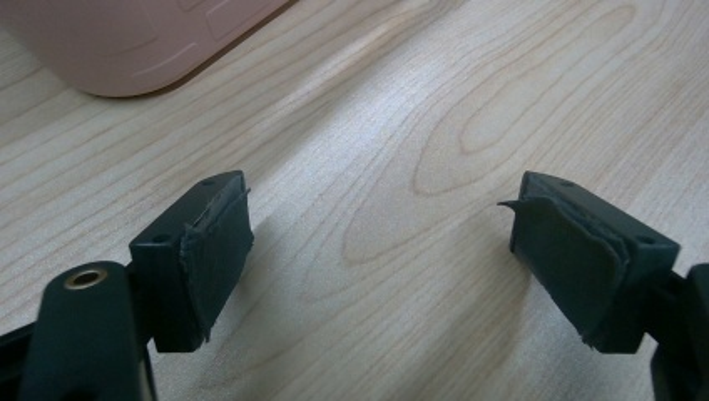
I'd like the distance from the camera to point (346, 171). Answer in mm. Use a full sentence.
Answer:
Point (346, 171) appears at a camera distance of 112 millimeters.
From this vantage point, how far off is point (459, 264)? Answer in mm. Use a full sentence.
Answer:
In this image, the depth of point (459, 264) is roughly 99 millimeters.
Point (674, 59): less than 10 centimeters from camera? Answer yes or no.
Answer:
no
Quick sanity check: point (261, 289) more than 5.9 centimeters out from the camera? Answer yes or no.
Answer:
yes
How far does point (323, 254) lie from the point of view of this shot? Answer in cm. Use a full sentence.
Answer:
From the lens, point (323, 254) is about 10.0 centimeters away.
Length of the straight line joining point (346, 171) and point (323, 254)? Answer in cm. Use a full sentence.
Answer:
The distance separating point (346, 171) and point (323, 254) is roughly 2.7 centimeters.
